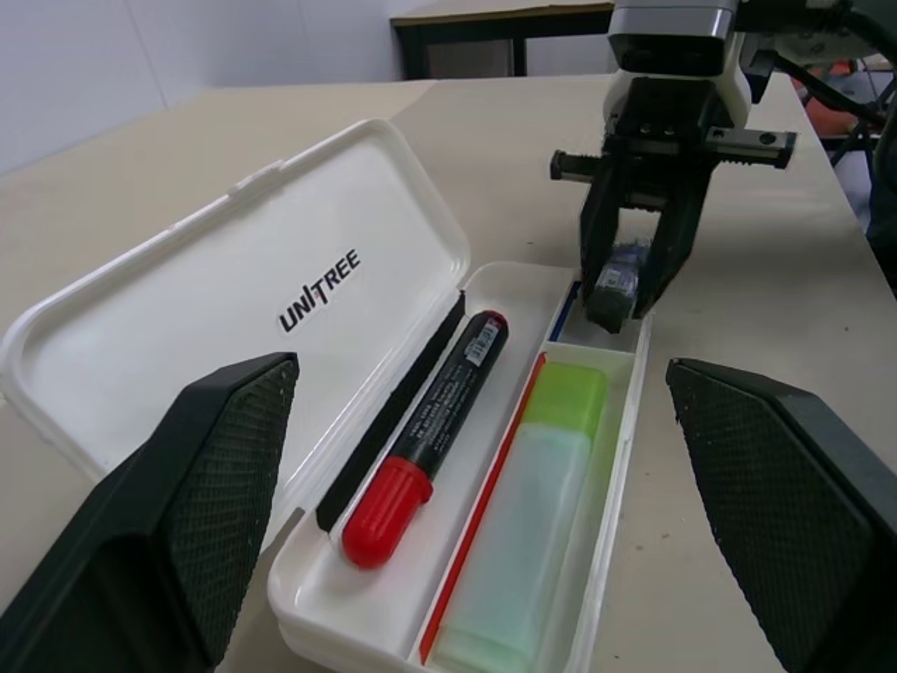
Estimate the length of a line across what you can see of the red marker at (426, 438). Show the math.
True span ≈ 1.8 cm
Opposite edges: (405, 425), (446, 451)
Span in pixels = √((446 - 405)² + (451 - 425)²) = 49 px
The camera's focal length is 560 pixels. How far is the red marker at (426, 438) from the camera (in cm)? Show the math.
Distance from the camera = focal length · true span / span in pixels = 560 · 1.8 / 49 = 20.6 cm
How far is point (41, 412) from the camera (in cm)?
13.3
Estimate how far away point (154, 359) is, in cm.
15.7
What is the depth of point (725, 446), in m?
0.083
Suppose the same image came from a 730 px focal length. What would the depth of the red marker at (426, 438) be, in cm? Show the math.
Distance from the camera = focal length · true span / span in pixels = 730 · 1.8 / 49 = 26.8 cm
